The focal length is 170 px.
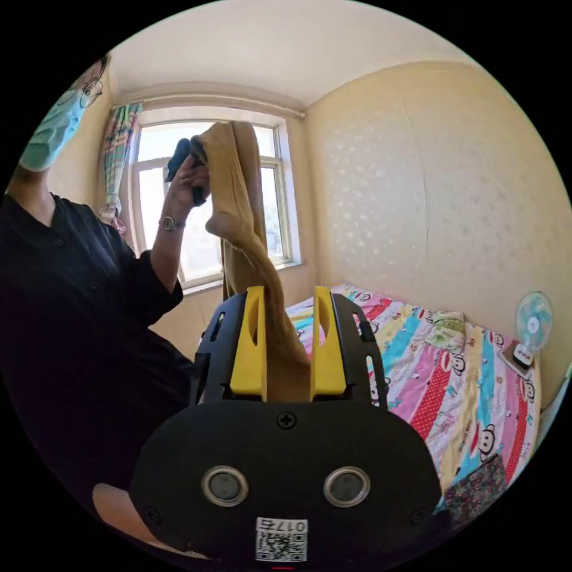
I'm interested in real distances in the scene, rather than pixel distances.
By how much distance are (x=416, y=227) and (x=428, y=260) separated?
0.914ft

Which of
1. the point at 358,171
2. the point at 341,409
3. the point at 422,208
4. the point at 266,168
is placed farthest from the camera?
the point at 266,168

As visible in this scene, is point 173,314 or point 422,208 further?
point 173,314

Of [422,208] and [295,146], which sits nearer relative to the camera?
[422,208]

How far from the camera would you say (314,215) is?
6.346 feet

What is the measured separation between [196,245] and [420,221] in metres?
2.029

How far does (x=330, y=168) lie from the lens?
1.521 meters

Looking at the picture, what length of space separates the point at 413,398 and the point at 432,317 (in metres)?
0.814

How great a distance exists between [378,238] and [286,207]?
112.5 cm

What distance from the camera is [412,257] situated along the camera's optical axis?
114.3 cm

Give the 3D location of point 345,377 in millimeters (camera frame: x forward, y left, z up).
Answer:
(62, -26, -36)

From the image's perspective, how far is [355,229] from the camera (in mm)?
1546

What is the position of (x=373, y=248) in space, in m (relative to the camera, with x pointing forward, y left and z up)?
(1.438, -0.863, 0.410)

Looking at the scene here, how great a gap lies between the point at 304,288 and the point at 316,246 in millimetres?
544

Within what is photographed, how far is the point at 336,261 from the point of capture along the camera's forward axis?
1.872 meters

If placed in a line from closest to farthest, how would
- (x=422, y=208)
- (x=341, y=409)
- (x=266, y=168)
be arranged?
(x=341, y=409) → (x=422, y=208) → (x=266, y=168)

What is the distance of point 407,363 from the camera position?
71.9cm

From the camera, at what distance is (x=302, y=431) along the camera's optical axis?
4.1 cm

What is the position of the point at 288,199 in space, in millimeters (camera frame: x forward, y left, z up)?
(1850, -57, 1095)

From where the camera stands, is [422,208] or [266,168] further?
[266,168]

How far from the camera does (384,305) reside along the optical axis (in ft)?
4.307

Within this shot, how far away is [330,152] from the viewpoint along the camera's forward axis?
4.731ft

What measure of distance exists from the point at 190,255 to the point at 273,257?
3.214 feet
